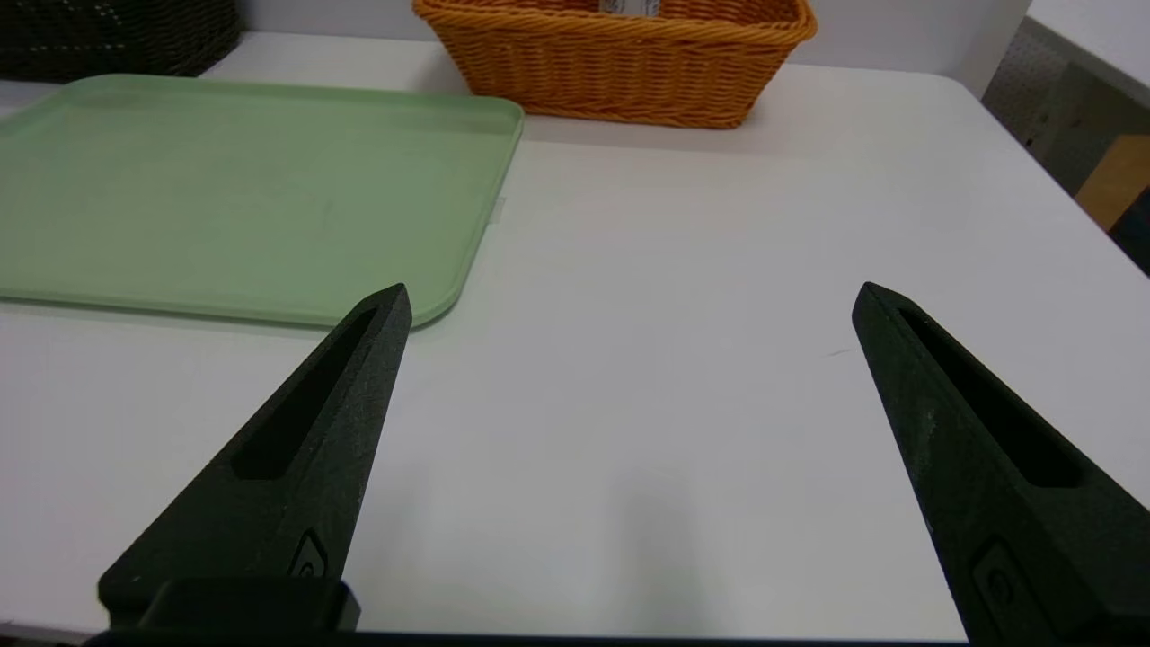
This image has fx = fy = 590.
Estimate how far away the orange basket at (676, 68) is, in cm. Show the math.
Real span ≈ 24.6 cm
Opposite edges: (455, 64), (781, 64)
Apparent span = 781 - 455 = 326 px
Distance from the camera = focal length * real span / apparent span = 590 * 24.6 / 326 = 44.5 cm
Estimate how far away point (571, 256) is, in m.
0.349
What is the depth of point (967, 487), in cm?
8.0
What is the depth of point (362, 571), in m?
0.212
